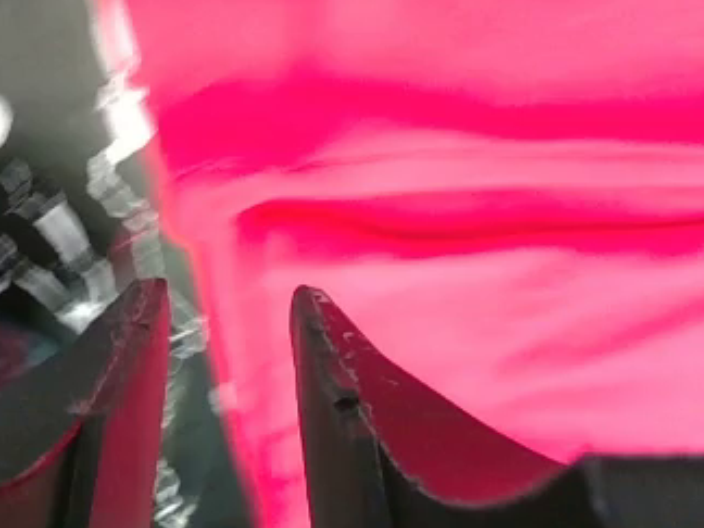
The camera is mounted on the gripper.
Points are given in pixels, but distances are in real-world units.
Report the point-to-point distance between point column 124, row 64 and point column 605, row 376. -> about 17.1cm
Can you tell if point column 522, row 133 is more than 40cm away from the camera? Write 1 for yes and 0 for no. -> 0
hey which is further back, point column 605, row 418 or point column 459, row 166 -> point column 605, row 418
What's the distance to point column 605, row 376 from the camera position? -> about 27.3cm
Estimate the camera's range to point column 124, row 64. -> about 22.2cm
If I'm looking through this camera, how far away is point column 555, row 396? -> about 27.7cm
